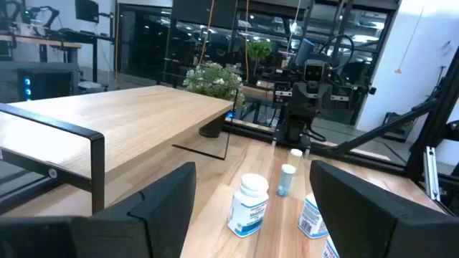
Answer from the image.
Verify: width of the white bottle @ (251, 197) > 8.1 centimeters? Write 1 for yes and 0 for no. 0
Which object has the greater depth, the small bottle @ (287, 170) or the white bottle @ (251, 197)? the small bottle
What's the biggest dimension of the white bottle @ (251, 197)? 9 centimeters
